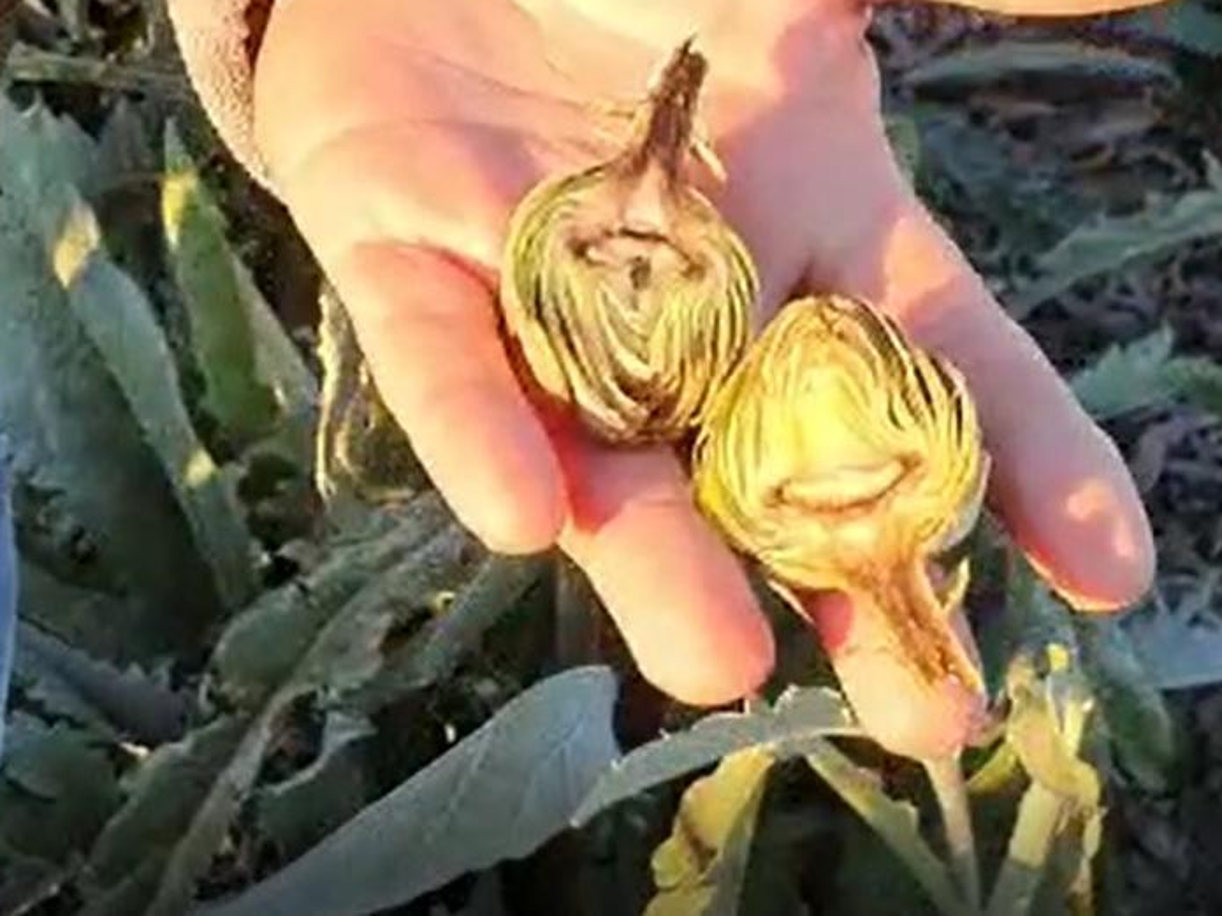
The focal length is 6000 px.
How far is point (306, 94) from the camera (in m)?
1.071
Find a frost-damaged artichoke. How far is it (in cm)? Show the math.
Location: (851, 468)
Edge pixels: (774, 320), (978, 693)
Span in pixels = √((978 − 774)² + (693 − 320)²) = 425 px
True span ≈ 7.5 cm
Depth = focal length × true span / span in pixels = 6000 × 7.5 / 425 = 105.9 cm
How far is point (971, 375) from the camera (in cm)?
107.5
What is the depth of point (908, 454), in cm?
105.8
